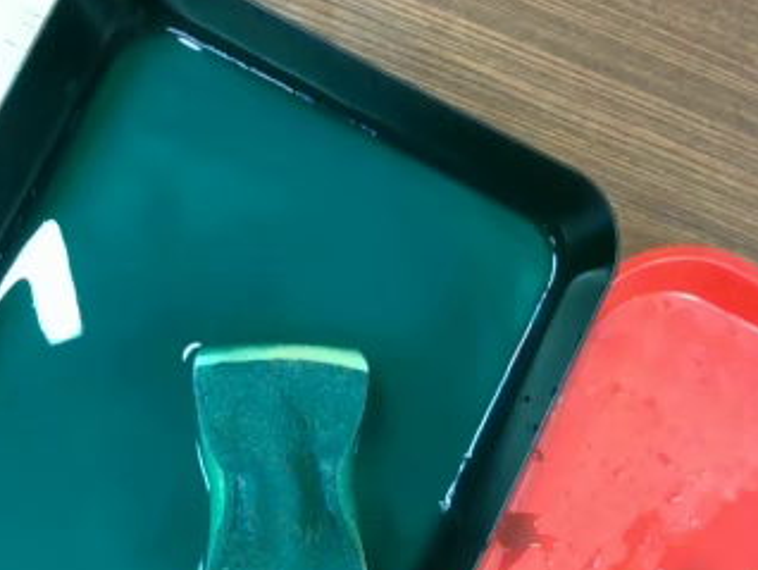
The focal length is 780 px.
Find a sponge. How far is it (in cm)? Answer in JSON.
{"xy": [284, 492], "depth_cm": 24.0}
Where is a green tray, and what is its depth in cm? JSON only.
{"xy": [151, 184], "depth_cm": 26.3}
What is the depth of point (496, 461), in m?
0.261
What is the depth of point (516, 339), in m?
0.273
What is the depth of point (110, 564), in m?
0.257
